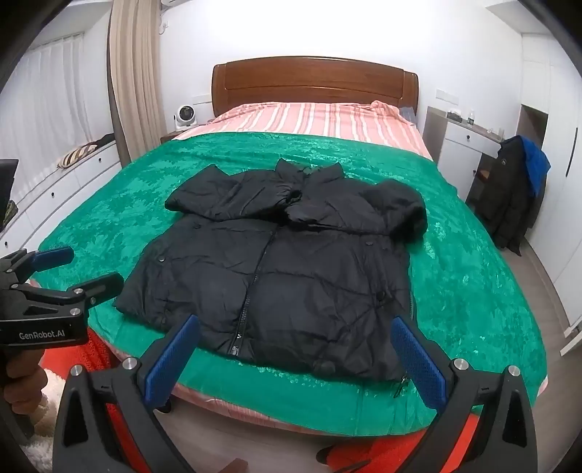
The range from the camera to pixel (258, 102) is 66.0 inches.
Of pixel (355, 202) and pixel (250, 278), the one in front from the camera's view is pixel (250, 278).
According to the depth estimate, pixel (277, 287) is 9.8 inches from the camera.
